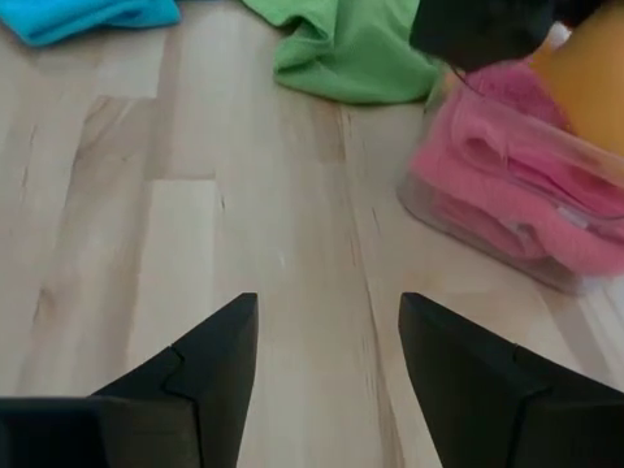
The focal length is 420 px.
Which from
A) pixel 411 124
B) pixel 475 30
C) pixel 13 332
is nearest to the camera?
pixel 475 30

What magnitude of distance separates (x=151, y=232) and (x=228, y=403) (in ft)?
0.668

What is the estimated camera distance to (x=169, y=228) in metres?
0.260

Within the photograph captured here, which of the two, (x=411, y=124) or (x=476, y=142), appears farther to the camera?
(x=411, y=124)

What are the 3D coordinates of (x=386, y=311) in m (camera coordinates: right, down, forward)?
(0.045, 0.047, 0.255)

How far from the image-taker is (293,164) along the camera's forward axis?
0.305 m

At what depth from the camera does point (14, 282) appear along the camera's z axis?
0.225m

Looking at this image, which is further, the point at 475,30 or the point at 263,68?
the point at 263,68

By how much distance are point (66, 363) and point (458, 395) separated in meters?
0.203

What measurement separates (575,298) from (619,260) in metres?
0.038

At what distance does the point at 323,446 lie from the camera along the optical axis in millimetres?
211

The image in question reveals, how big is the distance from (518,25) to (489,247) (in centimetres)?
15.5

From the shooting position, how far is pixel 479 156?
242 mm

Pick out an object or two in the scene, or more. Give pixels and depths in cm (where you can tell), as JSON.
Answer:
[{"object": "pink microfiber cloth", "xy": [532, 199], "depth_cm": 25.2}, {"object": "clear plastic tray", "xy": [559, 176]}]

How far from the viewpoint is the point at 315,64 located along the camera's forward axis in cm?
35.3

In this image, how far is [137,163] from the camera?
282mm

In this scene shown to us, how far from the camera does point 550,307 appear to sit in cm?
27.8

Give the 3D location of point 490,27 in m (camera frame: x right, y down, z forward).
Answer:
(0.068, -0.079, 0.163)
